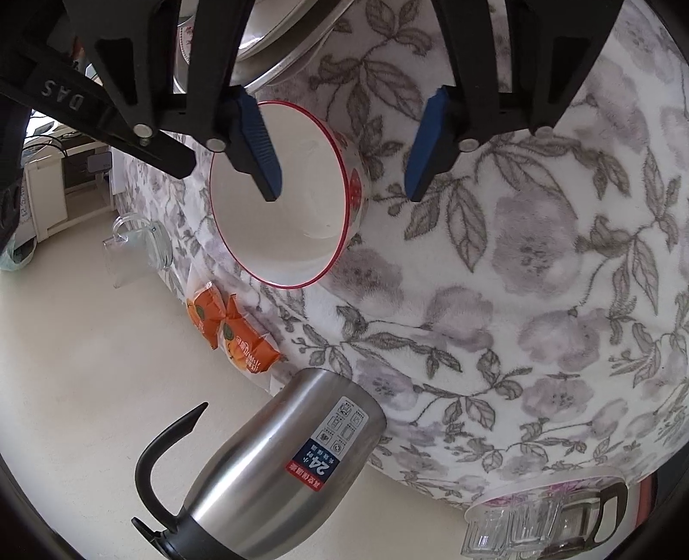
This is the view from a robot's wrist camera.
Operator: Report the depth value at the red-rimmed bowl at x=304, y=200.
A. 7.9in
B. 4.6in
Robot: A
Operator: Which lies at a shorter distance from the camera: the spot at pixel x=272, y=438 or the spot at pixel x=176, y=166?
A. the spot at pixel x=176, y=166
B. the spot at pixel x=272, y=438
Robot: A
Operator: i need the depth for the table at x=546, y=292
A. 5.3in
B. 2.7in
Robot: A
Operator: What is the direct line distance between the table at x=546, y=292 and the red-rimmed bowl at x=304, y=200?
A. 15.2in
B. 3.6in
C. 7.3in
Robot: C
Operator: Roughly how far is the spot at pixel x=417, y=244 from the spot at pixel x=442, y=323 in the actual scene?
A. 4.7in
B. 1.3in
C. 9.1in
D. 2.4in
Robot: D
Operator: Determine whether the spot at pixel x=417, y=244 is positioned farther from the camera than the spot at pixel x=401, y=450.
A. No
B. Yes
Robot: A
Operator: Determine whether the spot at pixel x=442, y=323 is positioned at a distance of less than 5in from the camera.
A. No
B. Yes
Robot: A
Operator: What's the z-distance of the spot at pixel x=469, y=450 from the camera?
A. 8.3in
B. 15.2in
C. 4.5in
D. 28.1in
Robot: A
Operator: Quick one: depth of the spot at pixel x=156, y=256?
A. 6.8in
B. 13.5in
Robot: B
